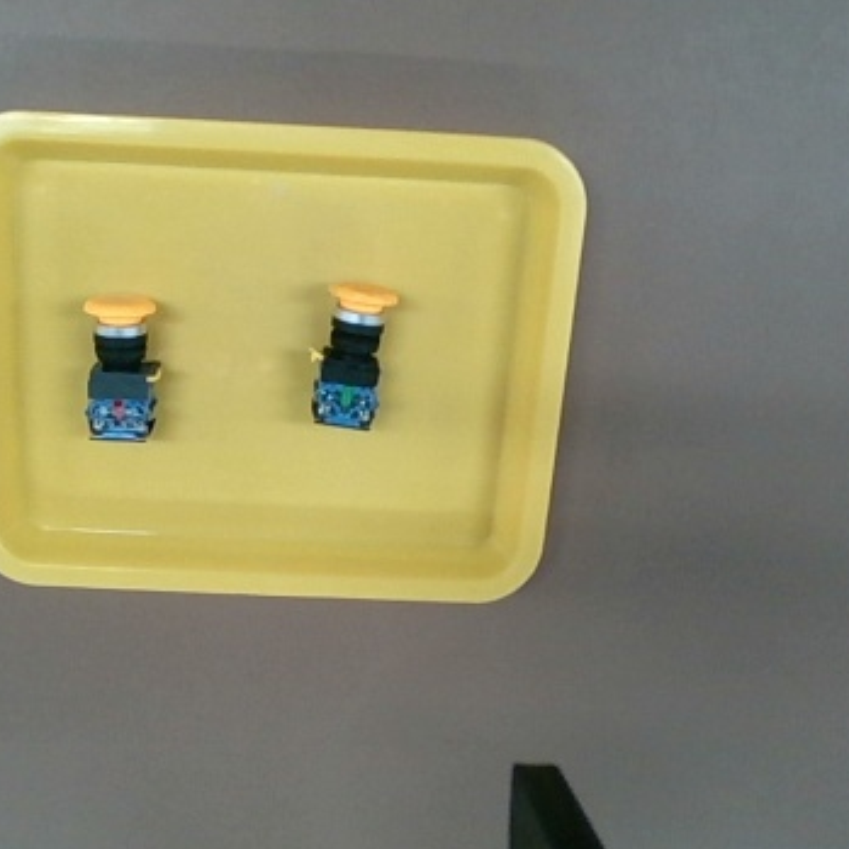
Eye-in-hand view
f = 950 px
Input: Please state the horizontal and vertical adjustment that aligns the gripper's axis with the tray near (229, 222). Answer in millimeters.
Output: Shift 29 millimeters left and 140 millimeters up.
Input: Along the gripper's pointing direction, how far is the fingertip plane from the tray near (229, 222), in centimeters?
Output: Estimated 38.2 centimeters.
